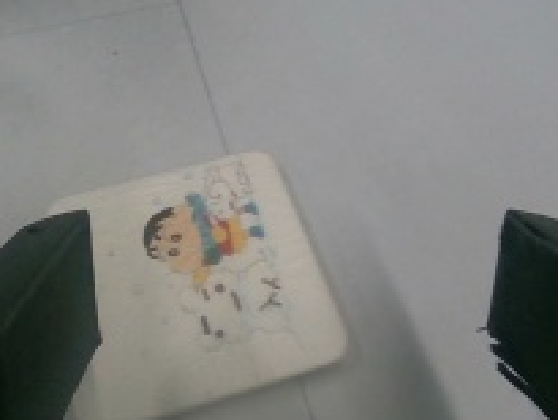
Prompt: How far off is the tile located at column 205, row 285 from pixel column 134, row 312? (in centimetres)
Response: 1.6 cm

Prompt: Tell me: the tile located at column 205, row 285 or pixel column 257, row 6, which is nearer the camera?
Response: The tile located at column 205, row 285

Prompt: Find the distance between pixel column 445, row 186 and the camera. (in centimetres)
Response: 15.4 cm

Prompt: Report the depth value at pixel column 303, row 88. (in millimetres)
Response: 170 mm

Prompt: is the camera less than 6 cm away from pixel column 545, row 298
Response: No

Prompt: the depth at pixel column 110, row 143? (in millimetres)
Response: 157 mm

